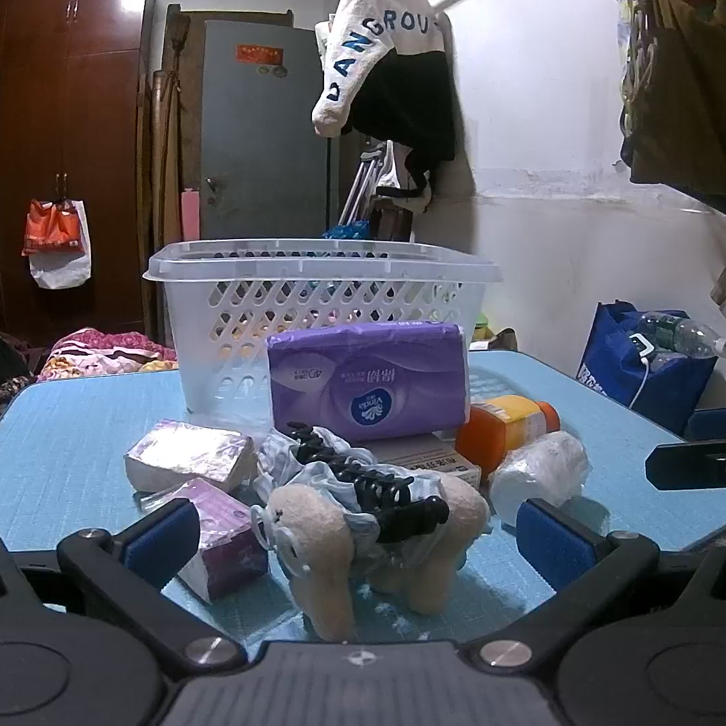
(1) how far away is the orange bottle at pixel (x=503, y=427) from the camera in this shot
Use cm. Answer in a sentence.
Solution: From the viewpoint of this photo, the orange bottle at pixel (x=503, y=427) is 30.0 cm away.
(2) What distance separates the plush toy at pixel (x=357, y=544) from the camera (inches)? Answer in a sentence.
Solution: Along the camera's viewing axis, the plush toy at pixel (x=357, y=544) is 6.8 in out.
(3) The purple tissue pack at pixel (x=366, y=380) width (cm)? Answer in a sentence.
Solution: For the purple tissue pack at pixel (x=366, y=380), the width is 6.9 cm.
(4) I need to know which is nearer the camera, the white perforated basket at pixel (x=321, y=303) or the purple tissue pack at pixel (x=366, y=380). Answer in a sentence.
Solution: Of the two, the white perforated basket at pixel (x=321, y=303) and the purple tissue pack at pixel (x=366, y=380), the one nearest the camera is the purple tissue pack.
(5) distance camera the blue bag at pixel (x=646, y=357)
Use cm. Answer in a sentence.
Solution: From where the picture was taken, the blue bag at pixel (x=646, y=357) is about 73.5 cm away.
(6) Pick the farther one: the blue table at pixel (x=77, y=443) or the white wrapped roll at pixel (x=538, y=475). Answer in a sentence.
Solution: Comparing how far the blue table at pixel (x=77, y=443) and the white wrapped roll at pixel (x=538, y=475) are from the camera, the farther is the blue table.
